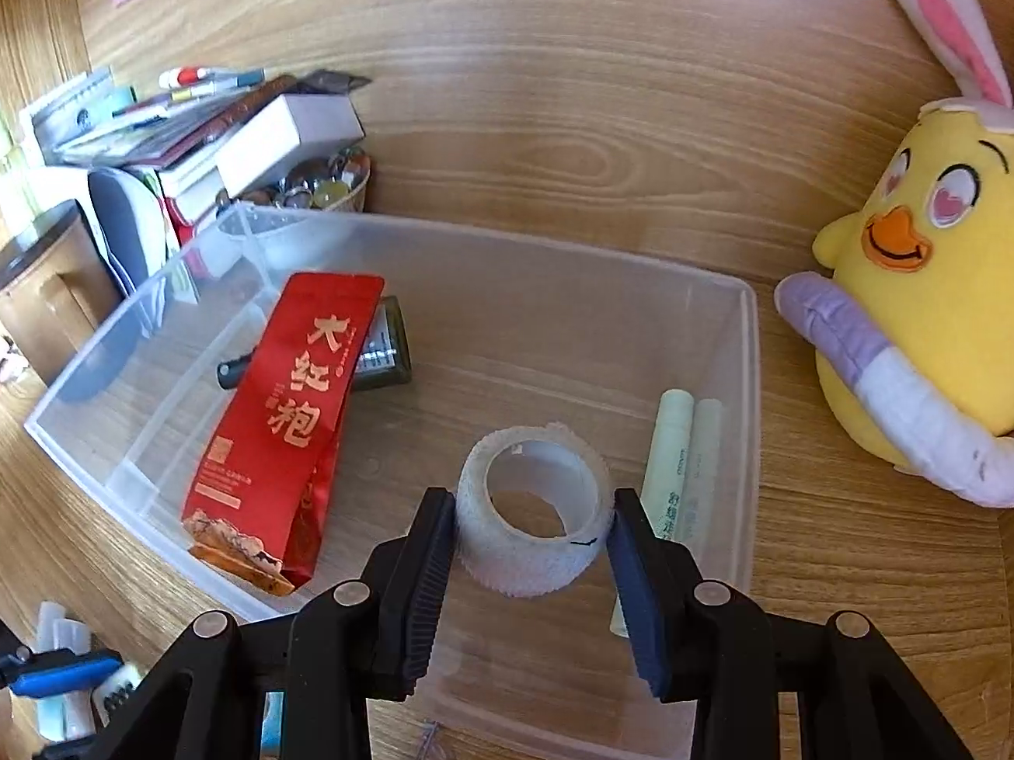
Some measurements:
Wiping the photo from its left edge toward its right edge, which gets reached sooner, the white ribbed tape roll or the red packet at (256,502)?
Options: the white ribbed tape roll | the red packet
the red packet
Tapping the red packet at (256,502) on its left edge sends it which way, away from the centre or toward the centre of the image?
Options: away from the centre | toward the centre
toward the centre
